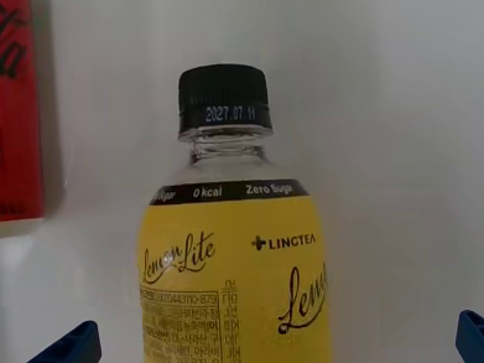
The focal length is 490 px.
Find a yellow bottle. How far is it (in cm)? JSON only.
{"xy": [250, 362], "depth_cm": 13.6}
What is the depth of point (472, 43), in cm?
19.3
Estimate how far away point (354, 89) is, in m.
0.198
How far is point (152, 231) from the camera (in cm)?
14.7
